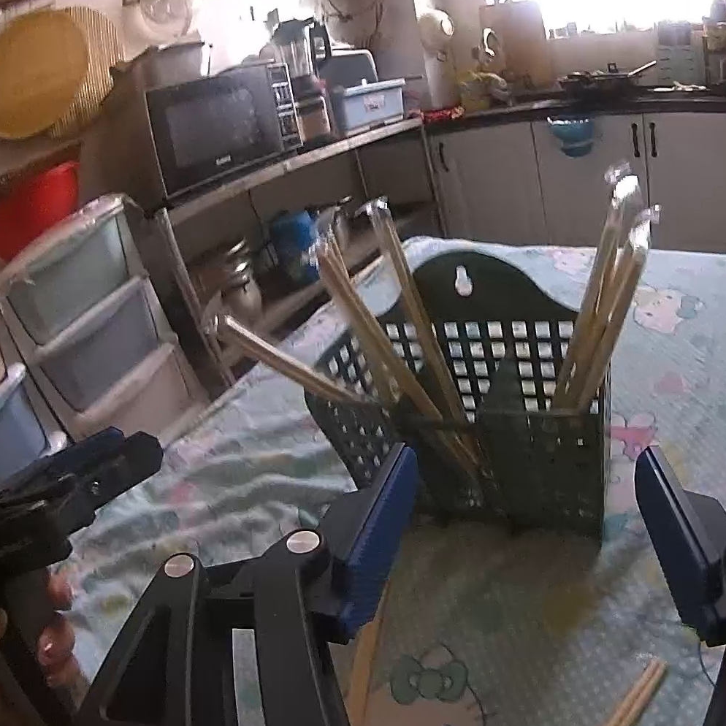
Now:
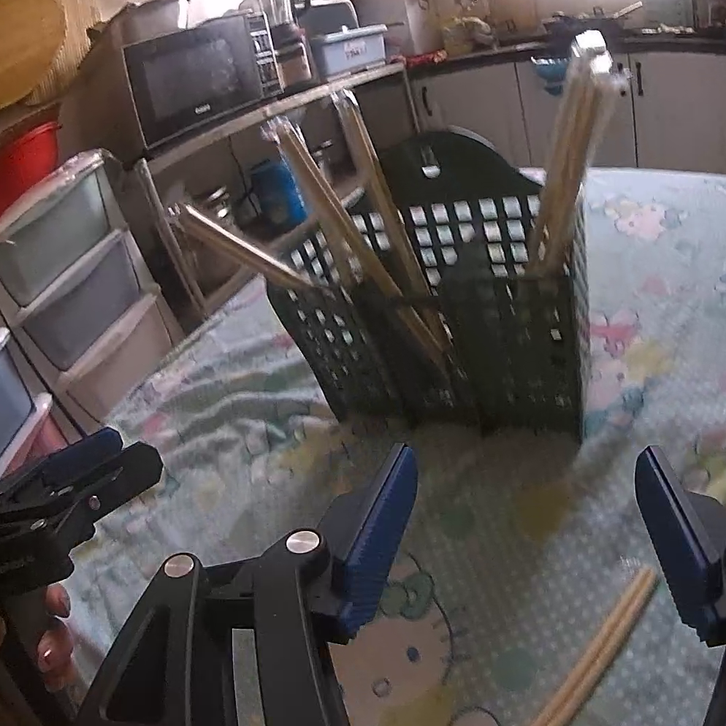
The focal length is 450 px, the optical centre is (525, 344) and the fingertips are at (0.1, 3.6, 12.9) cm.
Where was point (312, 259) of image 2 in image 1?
[347, 364]
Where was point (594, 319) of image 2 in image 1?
[614, 422]
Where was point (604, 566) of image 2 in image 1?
[620, 658]
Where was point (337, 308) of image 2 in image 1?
[376, 420]
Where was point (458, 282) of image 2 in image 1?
[493, 414]
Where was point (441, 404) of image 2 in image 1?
[470, 504]
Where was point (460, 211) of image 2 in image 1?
[492, 329]
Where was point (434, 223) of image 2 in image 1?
[467, 338]
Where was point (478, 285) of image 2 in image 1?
[511, 418]
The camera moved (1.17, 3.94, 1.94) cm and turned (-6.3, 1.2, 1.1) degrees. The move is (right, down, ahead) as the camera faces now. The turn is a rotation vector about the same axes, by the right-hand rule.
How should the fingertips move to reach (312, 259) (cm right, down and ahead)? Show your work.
Same point in image 1: (347, 364)
Lens distortion: too large to triangulate
Depth by eye ~ 26.2 cm
Right of the camera ~ -13.7 cm
Down from the camera ~ -5.4 cm
From the fingertips = (right, down, depth) - fingertips = (-13.7, -5.4, 26.2) - (0.1, 3.6, 12.9) = (-13.8, -9.0, 13.3) cm
If I closed now, would that point be between the fingertips? no
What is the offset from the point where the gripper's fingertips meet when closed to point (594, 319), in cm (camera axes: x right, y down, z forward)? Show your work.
Same point in image 1: (614, 422)
Lens distortion: small
Without the rotation = (614, 422) rotated by (6.3, -1.2, -1.1) degrees = (604, 370)
Shift in y = 370 - 319 = 51 px
Pixels from centre = 370 - 344 = 26 px
Depth = (focal length * move down - pixels from centre * move ahead) / shift = (450 * 3.94 - 26 * 1.94) / 51 = (1773 - 50.44) / 51 = 1722.56 / 51 = 33.8 cm
Right of the camera = (x - centre x) * depth / focal length = (594 - 525) * 33.8 / 450 = 5.2 cm
Down from the camera = (y - centre y) * depth / focal length = (319 - 344) * 33.8 / 450 = -1.9 cm
From the fingertips = (right, down, depth) - fingertips = (5.2, -1.9, 33.8) - (0.1, 3.6, 12.9) = (5.1, -5.5, 20.9) cm
If I closed now, would that point be between the fingertips? no
